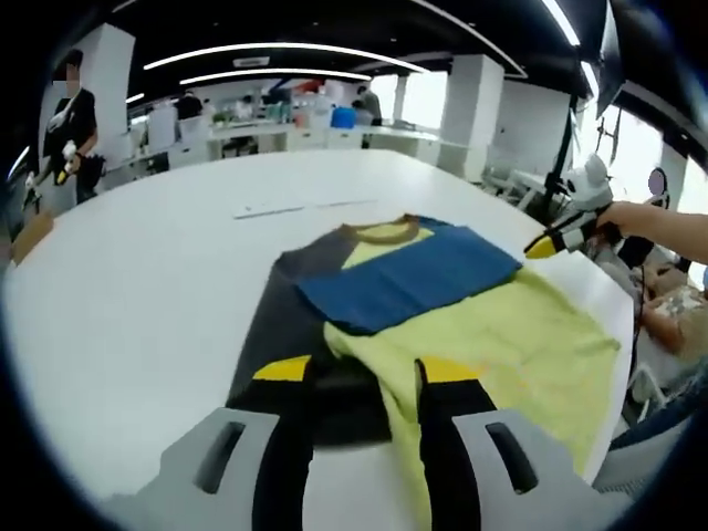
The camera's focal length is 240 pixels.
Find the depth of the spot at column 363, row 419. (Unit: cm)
13.6 centimetres
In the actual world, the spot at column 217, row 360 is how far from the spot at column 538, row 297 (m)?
0.387 metres
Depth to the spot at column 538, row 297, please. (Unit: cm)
26.4 centimetres
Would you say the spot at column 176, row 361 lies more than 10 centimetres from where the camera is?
yes
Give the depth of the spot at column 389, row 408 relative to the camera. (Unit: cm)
14.0 centimetres
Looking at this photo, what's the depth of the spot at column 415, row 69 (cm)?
408.1 centimetres
